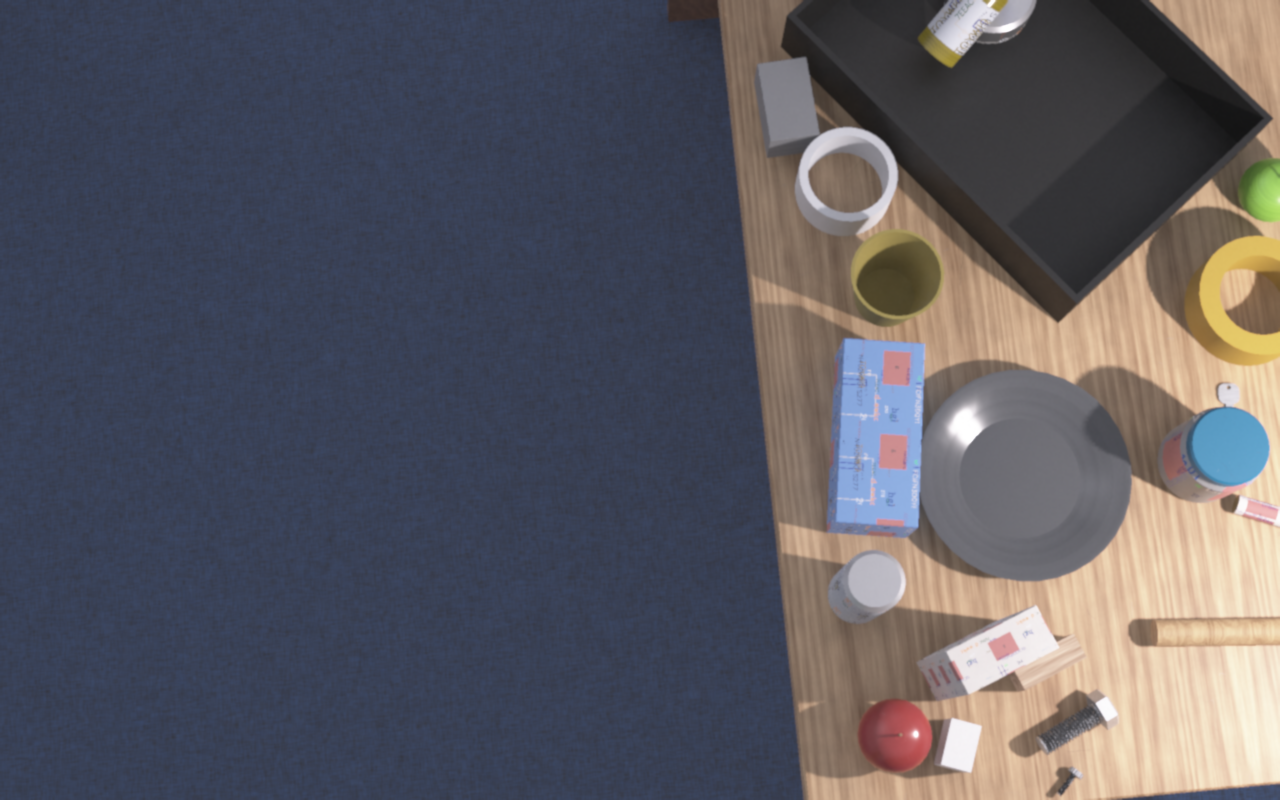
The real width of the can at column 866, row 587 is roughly 0.05 m.
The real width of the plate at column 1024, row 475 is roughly 0.19 m.
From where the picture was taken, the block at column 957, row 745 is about 1.58 m away.
